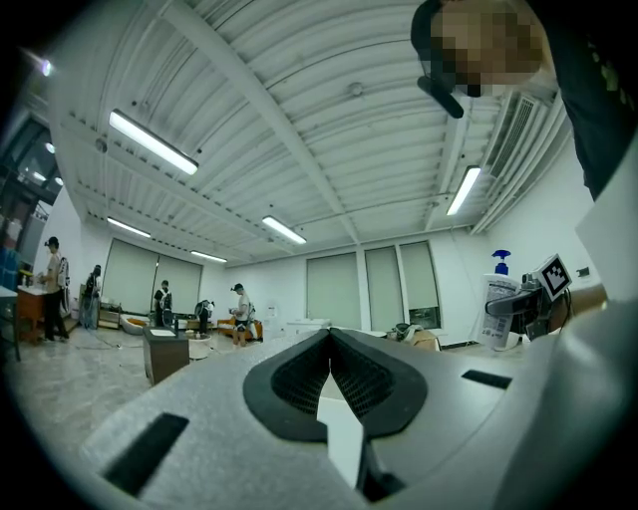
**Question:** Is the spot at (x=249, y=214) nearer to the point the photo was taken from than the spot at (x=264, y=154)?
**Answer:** No.

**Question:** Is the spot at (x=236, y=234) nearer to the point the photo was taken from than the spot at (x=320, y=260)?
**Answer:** Yes.

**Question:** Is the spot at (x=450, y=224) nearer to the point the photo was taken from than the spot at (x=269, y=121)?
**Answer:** No.

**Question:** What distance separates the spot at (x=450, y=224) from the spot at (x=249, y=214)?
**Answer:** 4.38 metres.

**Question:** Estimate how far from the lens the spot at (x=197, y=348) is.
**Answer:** 2.21 metres.

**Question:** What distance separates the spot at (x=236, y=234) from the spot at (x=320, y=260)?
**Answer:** 2.34 metres.

